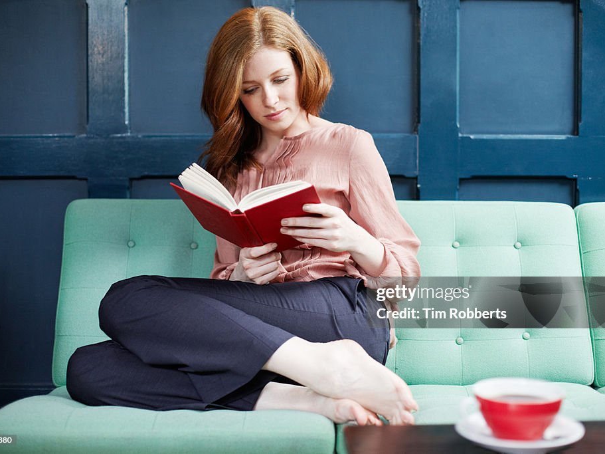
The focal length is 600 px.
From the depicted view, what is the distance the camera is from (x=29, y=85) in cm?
199

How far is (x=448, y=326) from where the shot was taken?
1.55 meters

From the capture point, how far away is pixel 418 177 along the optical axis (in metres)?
1.96

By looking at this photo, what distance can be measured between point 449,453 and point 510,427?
0.24 ft

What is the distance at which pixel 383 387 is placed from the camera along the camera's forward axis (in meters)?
1.04

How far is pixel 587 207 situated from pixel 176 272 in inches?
44.8

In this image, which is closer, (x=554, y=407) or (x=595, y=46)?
(x=554, y=407)

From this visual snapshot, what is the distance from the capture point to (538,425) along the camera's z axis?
642mm

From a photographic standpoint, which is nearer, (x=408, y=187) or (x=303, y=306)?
(x=303, y=306)

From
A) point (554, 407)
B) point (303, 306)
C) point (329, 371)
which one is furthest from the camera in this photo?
point (303, 306)

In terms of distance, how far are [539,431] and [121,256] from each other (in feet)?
4.08

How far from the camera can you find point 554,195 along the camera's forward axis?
1981 millimetres

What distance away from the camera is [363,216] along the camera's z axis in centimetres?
142

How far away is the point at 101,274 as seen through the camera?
160 centimetres

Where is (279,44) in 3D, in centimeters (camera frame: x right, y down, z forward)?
(-6, -45, 148)

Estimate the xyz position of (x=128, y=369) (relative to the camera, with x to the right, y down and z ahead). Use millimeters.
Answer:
(-358, 293, 1233)

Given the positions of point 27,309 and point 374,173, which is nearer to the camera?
point 374,173

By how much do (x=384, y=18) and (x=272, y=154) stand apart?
71 cm

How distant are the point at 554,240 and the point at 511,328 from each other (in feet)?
0.88

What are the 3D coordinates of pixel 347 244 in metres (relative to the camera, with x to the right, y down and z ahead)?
(0.10, 0.04, 1.27)

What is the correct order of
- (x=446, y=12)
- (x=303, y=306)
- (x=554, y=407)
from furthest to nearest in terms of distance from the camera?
1. (x=446, y=12)
2. (x=303, y=306)
3. (x=554, y=407)

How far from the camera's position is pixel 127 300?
125 cm

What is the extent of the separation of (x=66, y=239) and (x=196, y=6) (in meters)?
0.88
